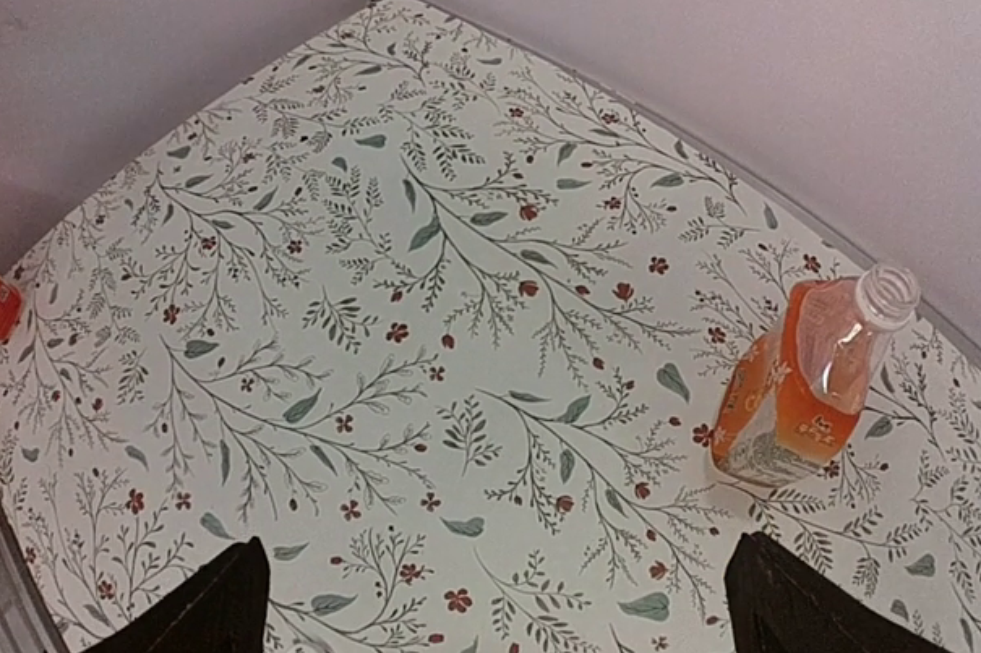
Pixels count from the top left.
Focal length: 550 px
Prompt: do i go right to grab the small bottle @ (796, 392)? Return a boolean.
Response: True

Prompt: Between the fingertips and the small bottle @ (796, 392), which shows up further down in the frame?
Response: The fingertips

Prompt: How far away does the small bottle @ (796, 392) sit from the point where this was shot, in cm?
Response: 23.4

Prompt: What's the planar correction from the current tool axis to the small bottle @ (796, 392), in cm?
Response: 14.6 right, 5.5 down

